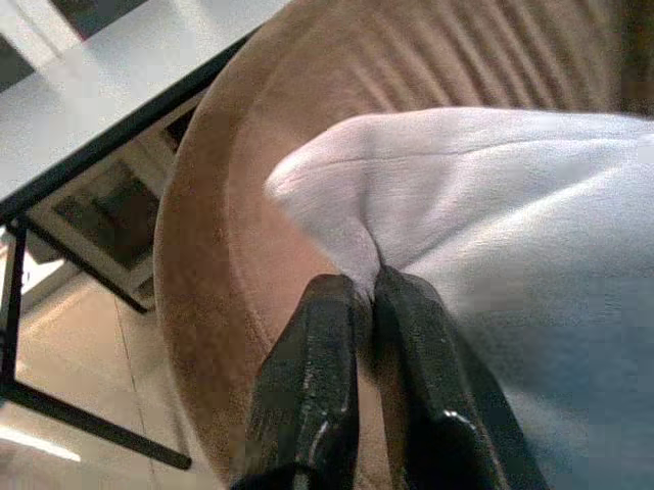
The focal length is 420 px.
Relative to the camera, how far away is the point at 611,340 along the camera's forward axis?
0.082 meters

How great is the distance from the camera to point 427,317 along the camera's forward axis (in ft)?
0.242

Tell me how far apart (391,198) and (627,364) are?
5.8 centimetres

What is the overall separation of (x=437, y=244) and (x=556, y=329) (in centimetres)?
3.1

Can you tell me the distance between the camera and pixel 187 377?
0.307 meters

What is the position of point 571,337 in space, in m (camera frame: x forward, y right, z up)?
(0.085, 0.049, -0.018)

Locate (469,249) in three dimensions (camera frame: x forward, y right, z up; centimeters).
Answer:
(9.7, 3.2, 0.0)

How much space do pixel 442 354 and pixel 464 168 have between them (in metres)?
0.050

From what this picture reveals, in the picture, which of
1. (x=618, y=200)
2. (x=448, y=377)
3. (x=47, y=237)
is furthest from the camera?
(x=47, y=237)

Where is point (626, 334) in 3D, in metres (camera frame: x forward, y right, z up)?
(0.081, 0.057, -0.017)

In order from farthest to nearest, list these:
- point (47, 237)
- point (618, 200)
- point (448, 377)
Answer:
point (47, 237), point (618, 200), point (448, 377)

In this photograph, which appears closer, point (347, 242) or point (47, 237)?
point (347, 242)

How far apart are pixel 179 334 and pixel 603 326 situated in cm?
30.2

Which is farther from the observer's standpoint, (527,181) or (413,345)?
(527,181)

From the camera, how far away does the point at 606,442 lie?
80mm

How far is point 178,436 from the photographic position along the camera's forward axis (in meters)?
1.055

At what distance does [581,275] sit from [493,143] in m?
0.036

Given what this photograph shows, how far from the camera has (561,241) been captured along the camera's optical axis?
91mm

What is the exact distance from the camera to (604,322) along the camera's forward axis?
0.273ft

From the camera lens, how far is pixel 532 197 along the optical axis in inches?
3.77

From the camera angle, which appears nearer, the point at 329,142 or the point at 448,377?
the point at 448,377

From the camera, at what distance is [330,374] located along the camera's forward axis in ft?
0.205

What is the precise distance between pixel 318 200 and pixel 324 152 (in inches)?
0.45
